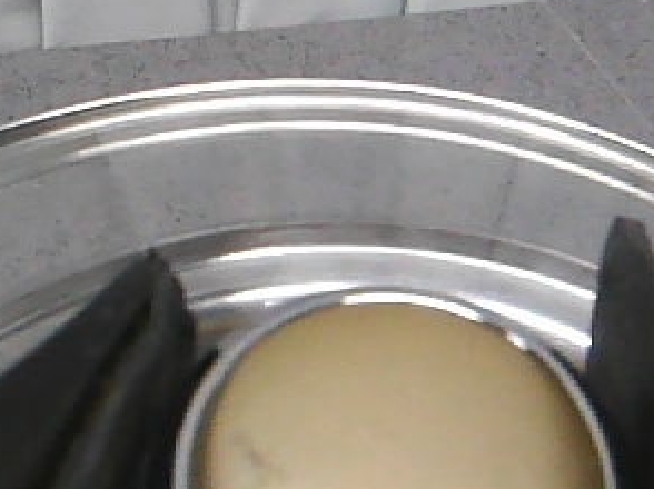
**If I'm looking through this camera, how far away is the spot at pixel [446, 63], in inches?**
~21.7 in

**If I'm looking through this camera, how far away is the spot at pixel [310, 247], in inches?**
~8.3 in

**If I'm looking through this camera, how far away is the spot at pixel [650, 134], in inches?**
~20.5 in

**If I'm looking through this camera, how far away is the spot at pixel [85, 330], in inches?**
~4.0 in

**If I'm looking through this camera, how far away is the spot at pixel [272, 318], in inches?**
~4.3 in

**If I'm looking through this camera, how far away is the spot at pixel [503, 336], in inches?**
~4.3 in

